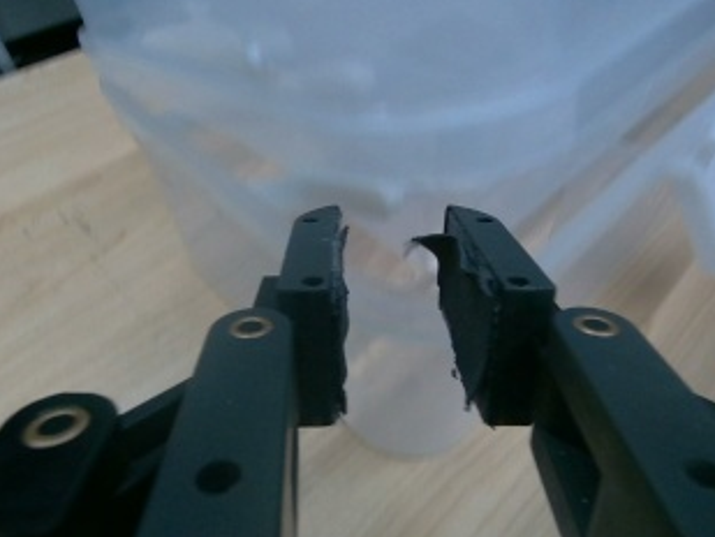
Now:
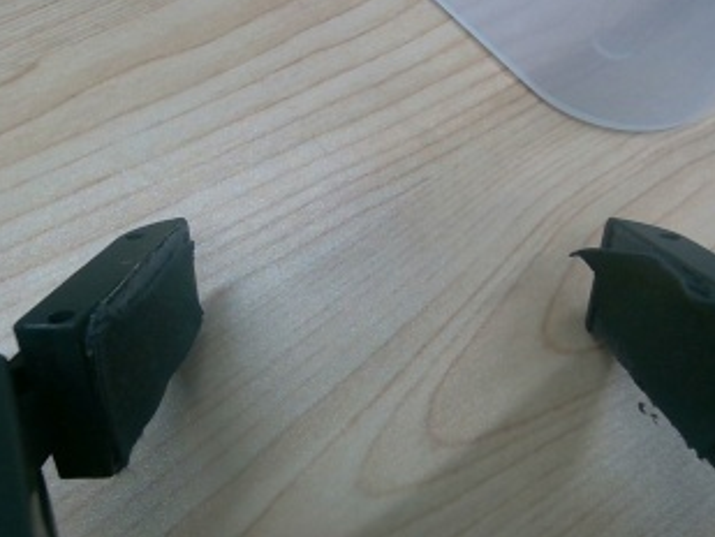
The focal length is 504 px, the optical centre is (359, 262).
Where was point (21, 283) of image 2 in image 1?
out of view
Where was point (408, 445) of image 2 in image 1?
out of view
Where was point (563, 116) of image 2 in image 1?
[375, 453]
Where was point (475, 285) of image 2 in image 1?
out of view
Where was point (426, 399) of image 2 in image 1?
out of view
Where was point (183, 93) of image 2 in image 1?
hidden
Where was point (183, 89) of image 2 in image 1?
hidden
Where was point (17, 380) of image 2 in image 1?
on the gripper
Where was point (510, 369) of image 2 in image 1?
out of view
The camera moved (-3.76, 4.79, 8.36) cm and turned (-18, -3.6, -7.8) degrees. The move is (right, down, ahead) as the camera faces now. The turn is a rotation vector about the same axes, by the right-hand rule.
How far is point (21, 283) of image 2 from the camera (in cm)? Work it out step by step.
In image 1: out of view, so can't triangulate
Depth ~ 10.6 cm
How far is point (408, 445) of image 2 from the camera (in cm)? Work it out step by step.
In image 1: out of view, so can't triangulate
Depth ~ 9.3 cm
